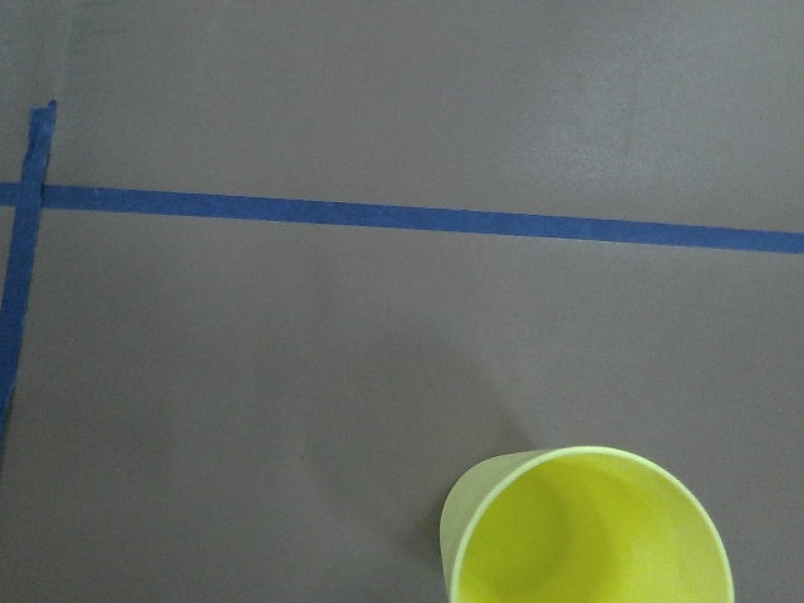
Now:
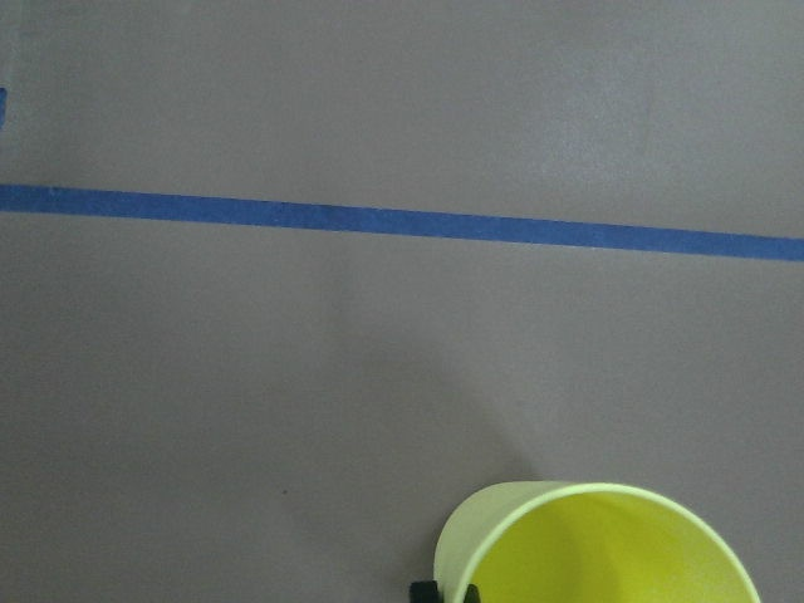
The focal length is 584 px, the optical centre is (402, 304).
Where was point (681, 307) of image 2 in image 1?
[661, 293]
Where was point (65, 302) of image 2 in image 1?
[109, 288]
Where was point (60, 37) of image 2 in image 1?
[103, 54]
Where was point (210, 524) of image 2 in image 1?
[236, 483]
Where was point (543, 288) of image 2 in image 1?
[533, 276]
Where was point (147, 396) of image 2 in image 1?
[181, 371]
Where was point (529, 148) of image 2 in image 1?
[522, 150]
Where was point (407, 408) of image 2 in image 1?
[410, 384]
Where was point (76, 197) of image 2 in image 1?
[117, 196]
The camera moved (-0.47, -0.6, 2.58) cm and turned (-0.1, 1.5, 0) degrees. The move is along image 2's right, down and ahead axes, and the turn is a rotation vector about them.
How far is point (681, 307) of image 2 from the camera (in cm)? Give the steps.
Match in image 1: (661, 293)
Lens distortion: small
Corrected for the turn = (661, 293) rotated by (0.1, -1.5, 0) degrees = (643, 292)
Shift in x = 643 − 681 = -38 px
Pixels from centre = 643 − 402 = 241 px
Depth = (focal length × move right − pixels from centre × move ahead) ÷ shift = (584 × (-0.47) − 241 × 2.58) ÷ (-38) = (-274.48 − 621.78) ÷ (-38) = -896.26 ÷ (-38) = 23.6 cm
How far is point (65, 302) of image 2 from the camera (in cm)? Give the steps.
Match in image 1: (109, 288)
Lens distortion: small
Corrected for the turn = (109, 288) rotated by (0.1, -1.5, 0) degrees = (90, 287)
Shift in x = 90 − 65 = 25 px
Pixels from centre = 90 − 402 = -312 px
Depth = (focal length × move right − pixels from centre × move ahead) ÷ shift = (584 × (-0.47) − (-312) × 2.58) ÷ 25 = (-274.48 − (-804.96)) ÷ 25 = 530.48 ÷ 25 = 21.2 cm
